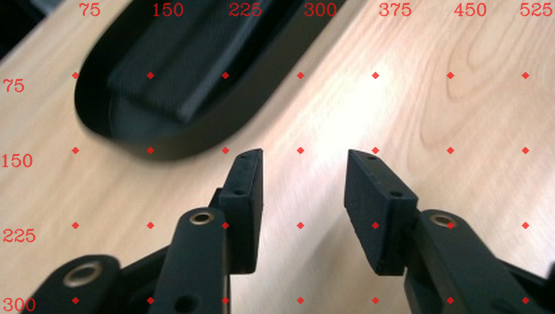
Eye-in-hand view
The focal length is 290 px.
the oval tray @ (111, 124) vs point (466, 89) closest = Point (466, 89)
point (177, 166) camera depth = 182 millimeters
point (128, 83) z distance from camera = 202 millimeters
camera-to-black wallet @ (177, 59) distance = 195 millimeters
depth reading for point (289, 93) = 179 millimeters
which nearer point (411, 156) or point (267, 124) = Point (411, 156)
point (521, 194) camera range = 117 millimeters
